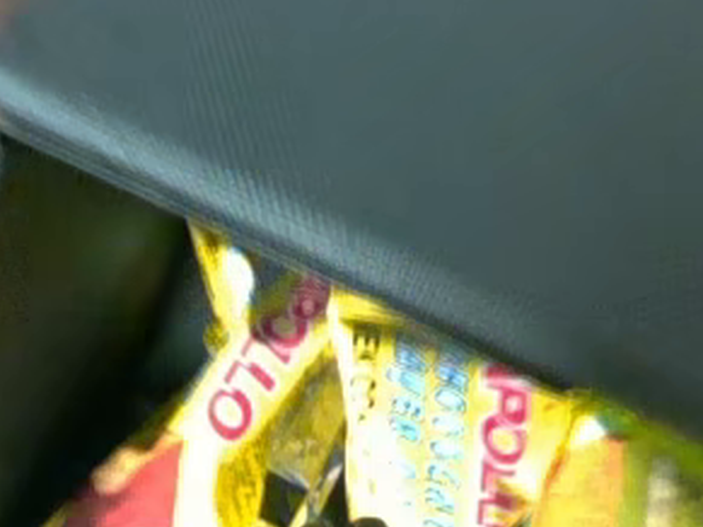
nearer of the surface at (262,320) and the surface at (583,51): the surface at (583,51)
